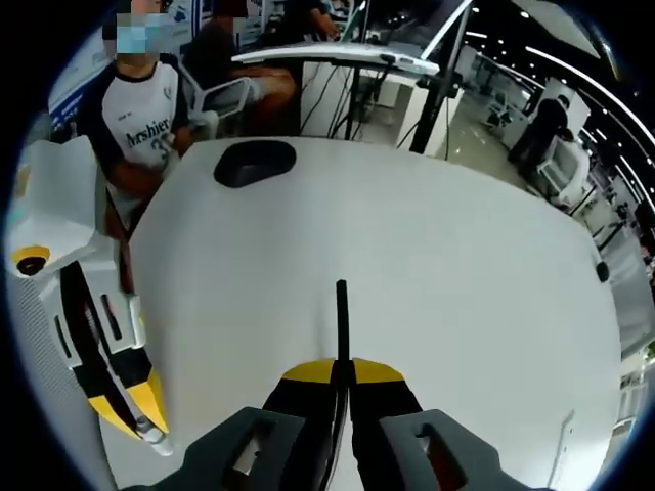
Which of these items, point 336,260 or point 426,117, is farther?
point 426,117

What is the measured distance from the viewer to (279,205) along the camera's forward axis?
0.213m

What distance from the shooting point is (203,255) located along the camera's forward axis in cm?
17.3

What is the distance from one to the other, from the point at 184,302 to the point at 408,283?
0.195 metres

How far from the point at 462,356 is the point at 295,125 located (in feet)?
5.519

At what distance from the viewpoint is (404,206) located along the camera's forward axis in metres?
0.233

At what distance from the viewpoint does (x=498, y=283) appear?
0.194 meters

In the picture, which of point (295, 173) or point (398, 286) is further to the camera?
point (295, 173)

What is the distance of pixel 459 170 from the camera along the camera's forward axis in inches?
11.89

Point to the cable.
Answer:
(340, 312)

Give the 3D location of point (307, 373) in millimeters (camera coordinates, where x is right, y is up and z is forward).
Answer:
(-12, -51, 83)

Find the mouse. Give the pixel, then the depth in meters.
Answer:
(254,163), 0.206 meters

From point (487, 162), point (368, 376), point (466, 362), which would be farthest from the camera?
point (487, 162)

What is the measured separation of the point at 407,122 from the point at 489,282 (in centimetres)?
161.7

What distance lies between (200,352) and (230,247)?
0.097 metres

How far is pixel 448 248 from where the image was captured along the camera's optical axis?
0.210 m

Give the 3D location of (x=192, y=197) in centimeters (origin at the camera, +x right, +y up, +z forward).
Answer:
(-16.8, 6.6, 20.7)

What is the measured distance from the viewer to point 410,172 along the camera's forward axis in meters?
0.272

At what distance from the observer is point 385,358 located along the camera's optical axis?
147mm
